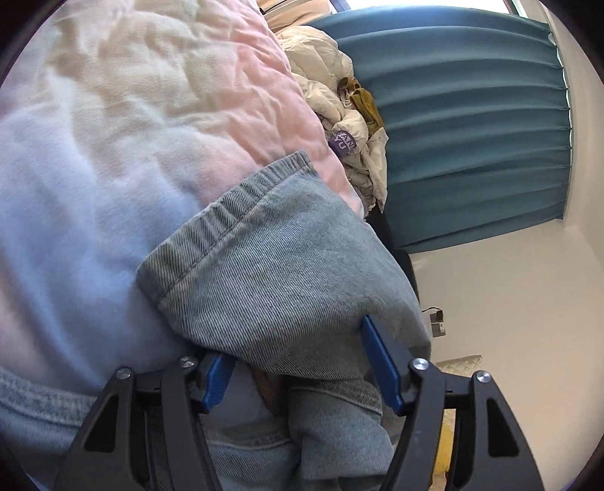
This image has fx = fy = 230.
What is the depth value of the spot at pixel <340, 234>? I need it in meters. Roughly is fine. ~0.14 meters
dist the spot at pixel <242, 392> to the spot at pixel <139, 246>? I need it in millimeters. ~90 millimeters
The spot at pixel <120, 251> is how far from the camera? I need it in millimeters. ~73 millimeters
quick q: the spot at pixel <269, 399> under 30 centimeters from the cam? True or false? true
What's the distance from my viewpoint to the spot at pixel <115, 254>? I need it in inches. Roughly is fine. ~3 inches
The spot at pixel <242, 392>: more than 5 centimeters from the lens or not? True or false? true
